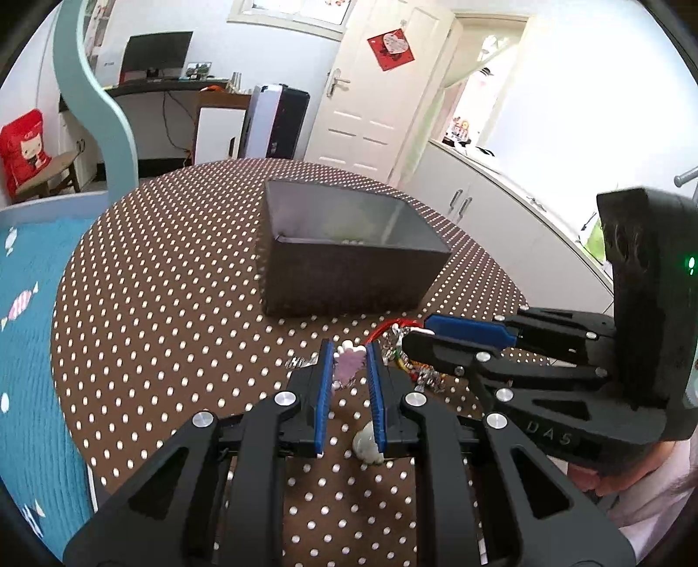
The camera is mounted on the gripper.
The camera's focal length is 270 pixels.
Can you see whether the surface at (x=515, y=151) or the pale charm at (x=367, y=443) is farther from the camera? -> The surface at (x=515, y=151)
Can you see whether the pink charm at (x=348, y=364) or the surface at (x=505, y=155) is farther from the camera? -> The surface at (x=505, y=155)
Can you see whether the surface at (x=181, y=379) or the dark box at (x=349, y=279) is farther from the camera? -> The dark box at (x=349, y=279)
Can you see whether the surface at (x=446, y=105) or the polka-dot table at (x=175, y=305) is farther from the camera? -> The surface at (x=446, y=105)
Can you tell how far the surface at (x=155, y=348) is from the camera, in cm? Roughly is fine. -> 14 cm
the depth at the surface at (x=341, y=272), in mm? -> 183 mm
